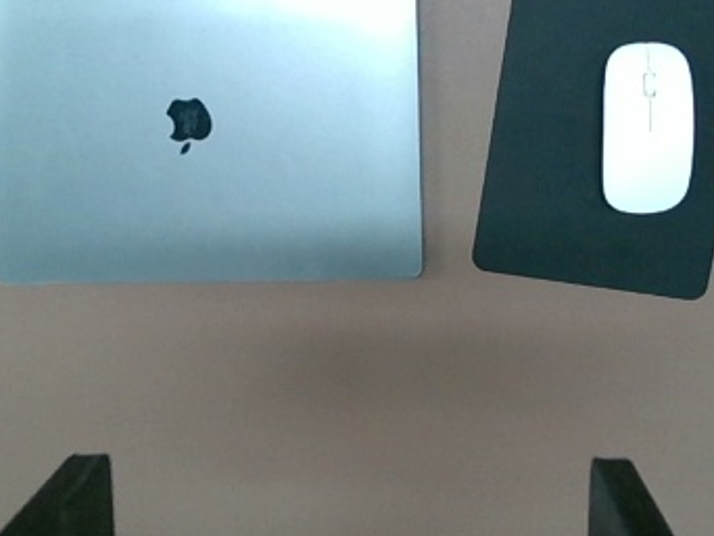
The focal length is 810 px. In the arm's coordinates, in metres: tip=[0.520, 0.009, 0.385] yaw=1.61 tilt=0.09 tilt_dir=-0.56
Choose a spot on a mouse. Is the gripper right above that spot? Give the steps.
Mouse: pixel (650, 80)
Spot straight below the gripper: (418, 169)
Gap right in the picture: about 0.149 m
Gap up in the picture: about 0.057 m
Picture right, in the arm's axes = (cos(yaw), sin(yaw)) = (cos(1.61), sin(1.61)) = (-0.039, 0.999)
Picture up, in the arm's axes = (-sin(yaw), cos(yaw)) = (-0.999, -0.039)
Move = gap right * picture right + gap up * picture up = 0.149 * (-0.039, 0.999) + 0.057 * (-0.999, -0.039) = (-0.063, 0.147) m
Target = tip + move = (0.520, 0.009) + (-0.063, 0.147) = (0.457, 0.156) m
Length of the move = sqrt((-0.063)^2 + 0.147^2) = 0.160 m
Lined up (within 0.02 m)? 0.160 >= 0.02, so no
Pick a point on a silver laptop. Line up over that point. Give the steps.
Silver laptop: pixel (203, 122)
Spot straight below the gripper: (418, 169)
Gap right in the picture: about -0.143 m
Gap up in the picture: about 0.035 m
Picture right, in the arm's axes = (cos(yaw), sin(yaw)) = (cos(1.61), sin(1.61)) = (-0.039, 0.999)
Picture up, in the arm's axes = (-sin(yaw), cos(yaw)) = (-0.999, -0.039)
Move = gap right * picture right + gap up * picture up = -0.143 * (-0.039, 0.999) + 0.035 * (-0.999, -0.039) = (-0.029, -0.144) m
Target = tip + move = (0.520, 0.009) + (-0.029, -0.144) = (0.491, -0.135) m
Length of the move = sqrt((-0.029)^2 + (-0.144)^2) = 0.147 m
Already lined up (within 0.02 m)? 0.147 >= 0.02, so no
